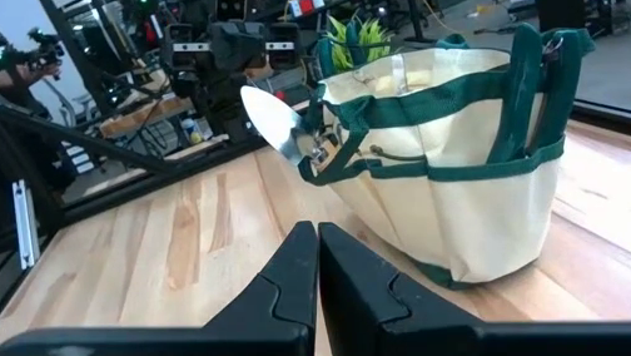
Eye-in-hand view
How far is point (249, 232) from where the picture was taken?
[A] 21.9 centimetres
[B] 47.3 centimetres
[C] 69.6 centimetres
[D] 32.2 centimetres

B

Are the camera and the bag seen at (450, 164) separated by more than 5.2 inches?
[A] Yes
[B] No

A

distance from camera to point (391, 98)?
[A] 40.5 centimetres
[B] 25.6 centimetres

B

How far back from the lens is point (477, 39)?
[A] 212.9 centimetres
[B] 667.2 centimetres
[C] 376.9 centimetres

C

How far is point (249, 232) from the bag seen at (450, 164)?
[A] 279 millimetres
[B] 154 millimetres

A

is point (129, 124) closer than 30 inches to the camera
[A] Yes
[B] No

B

